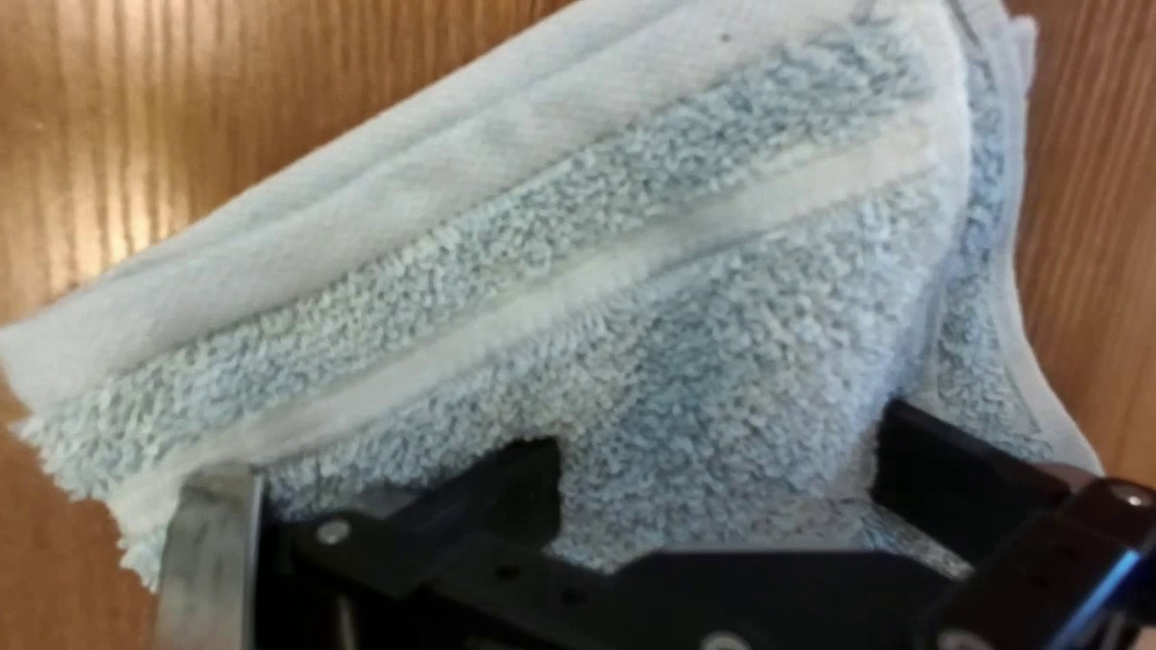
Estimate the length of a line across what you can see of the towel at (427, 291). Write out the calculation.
Actual span: about 17.3 cm
Edges: (64, 298), (1015, 280)
Span in pixels = sqrt((1015 - 64)^2 + (298 - 280)^2) = 951 px
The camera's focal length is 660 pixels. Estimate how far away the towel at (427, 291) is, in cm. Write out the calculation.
Depth = focal length * actual span / span in pixels = 660 * 17.3 / 951 = 12.0 cm
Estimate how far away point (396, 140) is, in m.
0.11
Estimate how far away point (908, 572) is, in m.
0.09
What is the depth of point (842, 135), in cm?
11.6
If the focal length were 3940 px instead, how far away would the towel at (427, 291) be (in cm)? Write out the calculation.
Depth = focal length * actual span / span in pixels = 3940 * 17.3 / 951 = 71.7 cm
